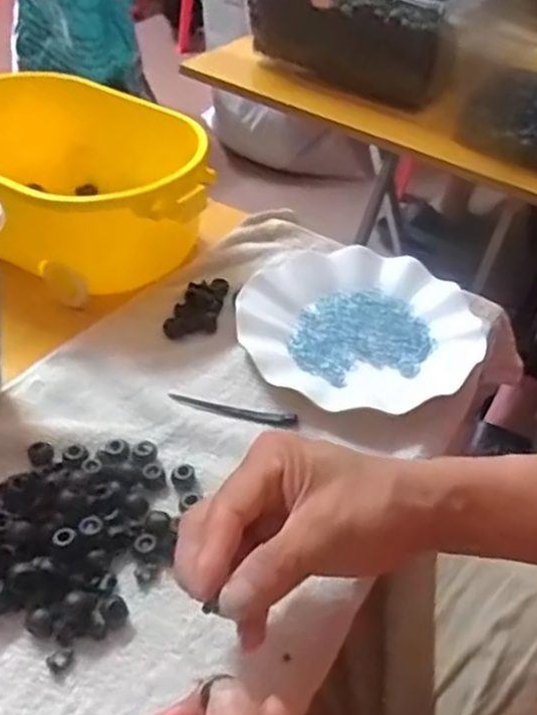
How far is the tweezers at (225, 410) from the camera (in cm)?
49.9
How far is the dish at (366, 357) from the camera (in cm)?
57.7
